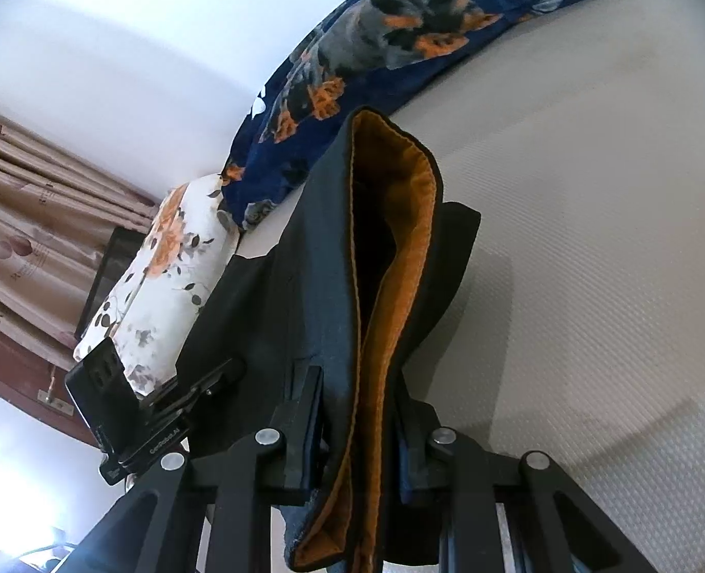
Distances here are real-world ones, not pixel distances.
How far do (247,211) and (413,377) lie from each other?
0.578 m

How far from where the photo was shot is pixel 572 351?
0.345 ft

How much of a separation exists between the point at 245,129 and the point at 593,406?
0.732 meters

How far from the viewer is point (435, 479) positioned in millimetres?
63

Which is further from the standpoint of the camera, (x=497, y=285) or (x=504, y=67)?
(x=504, y=67)

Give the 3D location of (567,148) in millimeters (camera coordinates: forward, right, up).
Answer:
(143, 129, 84)

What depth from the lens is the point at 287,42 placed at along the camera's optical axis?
446mm

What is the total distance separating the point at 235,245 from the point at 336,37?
55.2 cm

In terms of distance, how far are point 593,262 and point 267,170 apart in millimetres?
533

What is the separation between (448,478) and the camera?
0.062 m

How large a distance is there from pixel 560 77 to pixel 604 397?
22.8 centimetres

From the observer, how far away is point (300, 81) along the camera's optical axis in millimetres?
396

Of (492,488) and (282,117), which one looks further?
(282,117)

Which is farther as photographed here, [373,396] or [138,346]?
[138,346]

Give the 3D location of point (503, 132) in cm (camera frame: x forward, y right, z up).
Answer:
(19.4, 11.1, 11.4)

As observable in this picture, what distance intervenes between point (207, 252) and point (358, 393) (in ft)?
2.306

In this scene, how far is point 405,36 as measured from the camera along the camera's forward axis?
27.1 centimetres

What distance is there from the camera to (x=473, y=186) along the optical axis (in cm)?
19.7

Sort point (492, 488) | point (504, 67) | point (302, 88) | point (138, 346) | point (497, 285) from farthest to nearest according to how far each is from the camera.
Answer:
point (138, 346) > point (302, 88) > point (504, 67) > point (497, 285) > point (492, 488)

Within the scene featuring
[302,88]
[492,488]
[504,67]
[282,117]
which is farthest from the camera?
[282,117]

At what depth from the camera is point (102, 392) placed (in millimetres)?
194

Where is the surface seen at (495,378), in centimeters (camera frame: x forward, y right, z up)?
(12.9, 6.5, -4.2)

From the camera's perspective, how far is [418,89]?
1.089 feet
